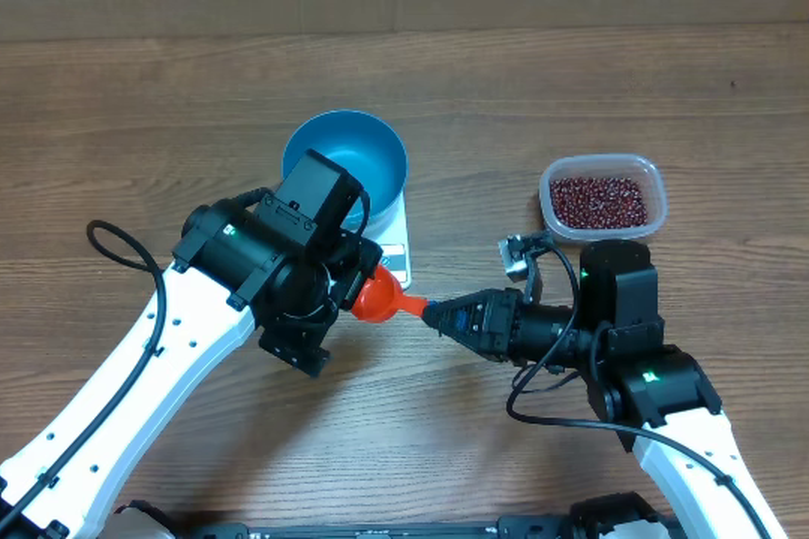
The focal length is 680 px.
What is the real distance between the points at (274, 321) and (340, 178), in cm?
17.4
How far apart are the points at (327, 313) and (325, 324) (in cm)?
1.0
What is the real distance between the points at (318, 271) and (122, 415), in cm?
22.2
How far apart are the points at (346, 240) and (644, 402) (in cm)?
29.3
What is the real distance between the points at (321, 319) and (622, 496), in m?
0.376
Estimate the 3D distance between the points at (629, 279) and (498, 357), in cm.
14.0
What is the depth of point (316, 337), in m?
0.620
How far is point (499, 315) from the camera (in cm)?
67.5
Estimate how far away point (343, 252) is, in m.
0.632
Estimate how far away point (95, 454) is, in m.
0.405
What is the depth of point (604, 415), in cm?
56.4
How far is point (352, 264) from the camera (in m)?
0.626
